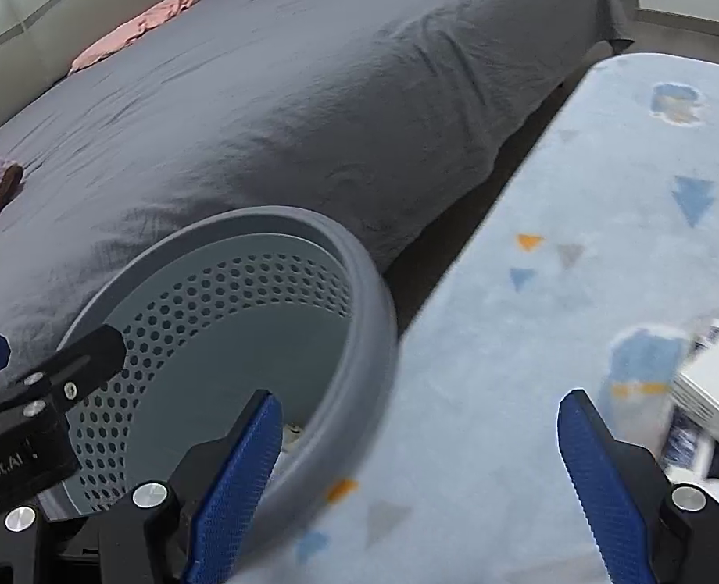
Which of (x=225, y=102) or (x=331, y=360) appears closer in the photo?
(x=331, y=360)

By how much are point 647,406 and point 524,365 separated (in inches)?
2.48

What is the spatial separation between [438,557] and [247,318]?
0.29m

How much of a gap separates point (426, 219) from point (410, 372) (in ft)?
1.54

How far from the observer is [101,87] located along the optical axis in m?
1.04

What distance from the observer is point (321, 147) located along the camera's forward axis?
52.4 centimetres

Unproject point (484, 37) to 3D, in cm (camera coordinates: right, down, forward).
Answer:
(18.4, -40.0, 65.7)

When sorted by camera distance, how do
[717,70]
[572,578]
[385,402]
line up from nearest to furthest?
1. [572,578]
2. [385,402]
3. [717,70]

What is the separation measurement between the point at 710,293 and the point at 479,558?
181 mm

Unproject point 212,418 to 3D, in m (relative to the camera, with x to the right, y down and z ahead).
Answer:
(-0.146, 0.122, 0.446)

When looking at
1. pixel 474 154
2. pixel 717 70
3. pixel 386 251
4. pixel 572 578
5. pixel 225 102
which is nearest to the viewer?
pixel 572 578

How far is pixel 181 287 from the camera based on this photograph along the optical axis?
0.39 m

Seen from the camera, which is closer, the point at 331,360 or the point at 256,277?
the point at 256,277

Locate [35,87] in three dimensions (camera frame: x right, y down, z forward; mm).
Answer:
(-1523, -912, 1690)

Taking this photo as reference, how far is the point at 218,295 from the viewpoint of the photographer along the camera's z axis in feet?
1.32

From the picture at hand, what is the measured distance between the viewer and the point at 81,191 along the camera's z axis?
1.606 ft

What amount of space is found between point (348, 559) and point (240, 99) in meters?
0.50

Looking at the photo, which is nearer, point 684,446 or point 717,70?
point 684,446

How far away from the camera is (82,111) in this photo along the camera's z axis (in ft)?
2.96

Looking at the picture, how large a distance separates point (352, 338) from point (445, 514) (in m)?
0.09

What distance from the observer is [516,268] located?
26.2 cm

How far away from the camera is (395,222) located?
2.088 feet

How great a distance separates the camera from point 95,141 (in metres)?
0.63
